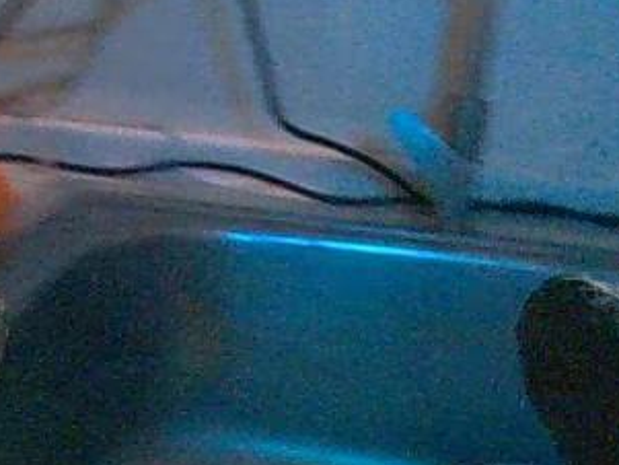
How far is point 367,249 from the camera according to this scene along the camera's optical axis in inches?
21.28

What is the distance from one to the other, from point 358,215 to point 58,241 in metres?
0.218

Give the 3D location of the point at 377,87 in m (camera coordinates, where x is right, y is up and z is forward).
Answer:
(0.045, 0.101, 0.591)

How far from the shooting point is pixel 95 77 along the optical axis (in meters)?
0.598

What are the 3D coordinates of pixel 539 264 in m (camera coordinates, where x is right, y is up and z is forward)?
(0.139, -0.020, 0.535)

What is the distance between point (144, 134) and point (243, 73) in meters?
0.087

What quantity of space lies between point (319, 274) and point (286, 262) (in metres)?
0.023

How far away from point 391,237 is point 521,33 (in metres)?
0.167

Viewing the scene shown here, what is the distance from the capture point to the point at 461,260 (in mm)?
541

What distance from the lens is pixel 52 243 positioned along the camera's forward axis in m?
0.472

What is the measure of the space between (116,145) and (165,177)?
0.046 m

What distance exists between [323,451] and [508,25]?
0.312 m

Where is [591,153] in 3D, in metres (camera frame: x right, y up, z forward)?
(0.196, 0.056, 0.620)

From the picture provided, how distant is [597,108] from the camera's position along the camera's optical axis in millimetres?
608

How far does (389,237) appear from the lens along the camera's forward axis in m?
0.554

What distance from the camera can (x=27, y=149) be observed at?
1.990 feet

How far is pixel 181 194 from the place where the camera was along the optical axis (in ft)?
1.905

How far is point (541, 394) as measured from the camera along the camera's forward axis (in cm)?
10.3
